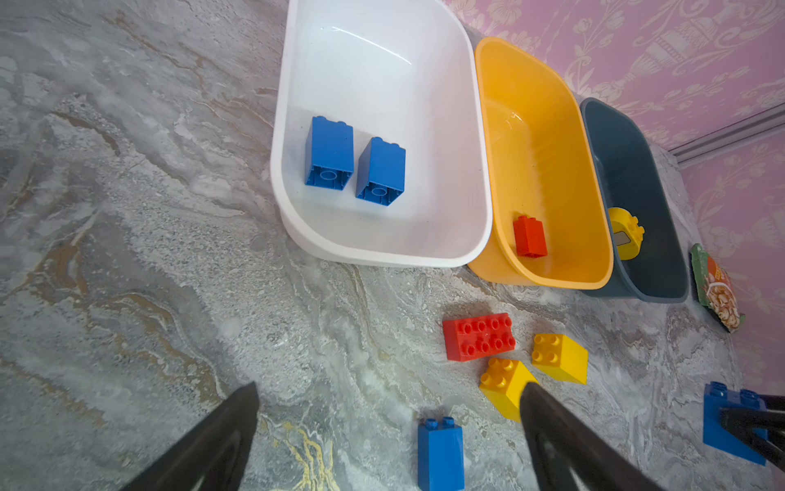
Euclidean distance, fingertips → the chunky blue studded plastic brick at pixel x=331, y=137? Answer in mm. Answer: 174 mm
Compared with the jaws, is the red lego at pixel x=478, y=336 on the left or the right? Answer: right
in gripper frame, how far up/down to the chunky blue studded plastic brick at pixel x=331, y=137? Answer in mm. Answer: up: 60 mm
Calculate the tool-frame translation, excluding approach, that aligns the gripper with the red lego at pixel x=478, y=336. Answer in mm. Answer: right: 81 mm / down: 91 mm
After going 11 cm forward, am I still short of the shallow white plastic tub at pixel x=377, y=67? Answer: yes
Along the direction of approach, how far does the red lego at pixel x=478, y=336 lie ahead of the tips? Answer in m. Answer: 0.119 m
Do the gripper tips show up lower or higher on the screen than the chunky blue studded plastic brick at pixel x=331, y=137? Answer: lower
